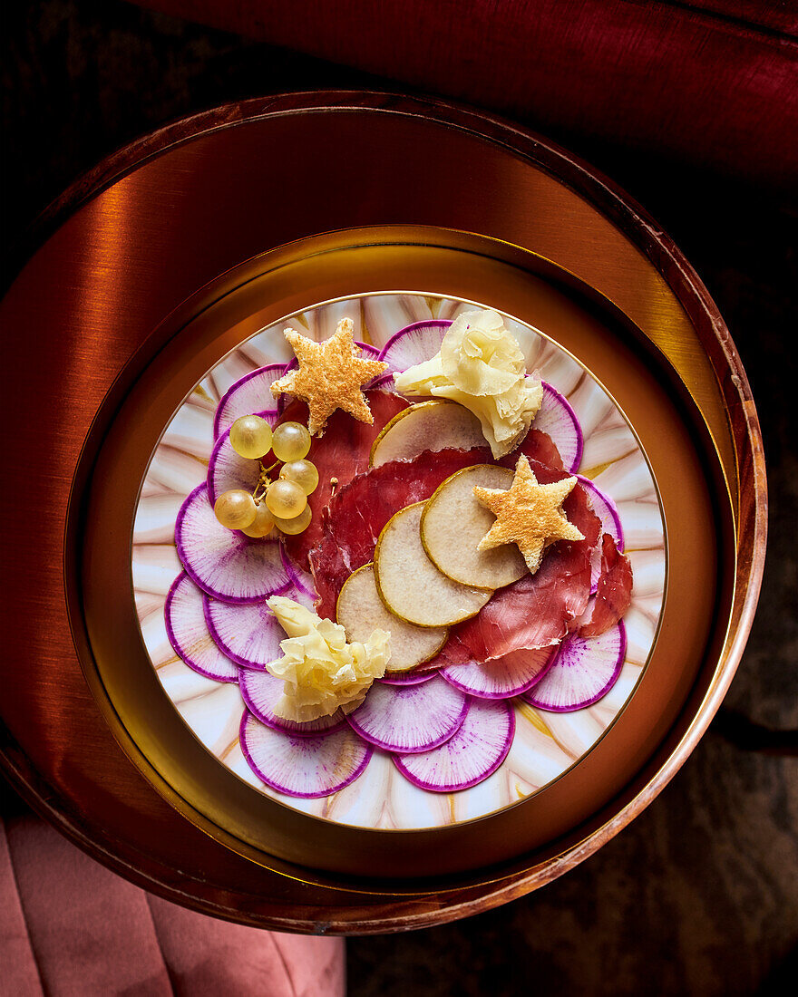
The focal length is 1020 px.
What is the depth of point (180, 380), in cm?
45.4
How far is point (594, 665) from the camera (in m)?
0.426
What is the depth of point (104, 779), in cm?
44.3
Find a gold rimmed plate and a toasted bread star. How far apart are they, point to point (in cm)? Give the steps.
Gold rimmed plate: pixel (582, 745), depth ≈ 42.5 cm
Toasted bread star: pixel (528, 515), depth ≈ 41.5 cm
Gap in the image plane ≈ 9.9 cm
Depth gap = 42.5 - 41.5 = 1.0 cm
Distance = sqrt(gap in the image plane^2 + depth gap^2) = sqrt(9.9^2 + 1.0^2) = 10.0 cm
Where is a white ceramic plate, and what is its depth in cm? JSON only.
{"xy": [379, 776], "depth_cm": 42.3}
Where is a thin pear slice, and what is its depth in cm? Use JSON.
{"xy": [419, 577], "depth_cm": 42.4}
